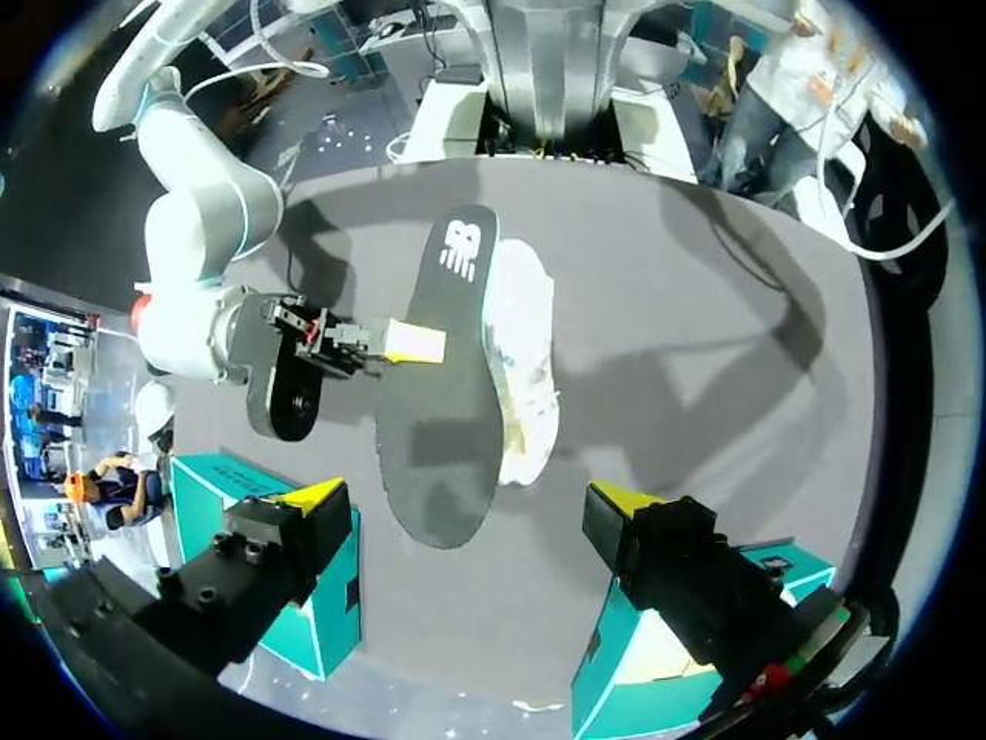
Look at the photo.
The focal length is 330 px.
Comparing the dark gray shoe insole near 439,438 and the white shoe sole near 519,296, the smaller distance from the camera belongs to the dark gray shoe insole.
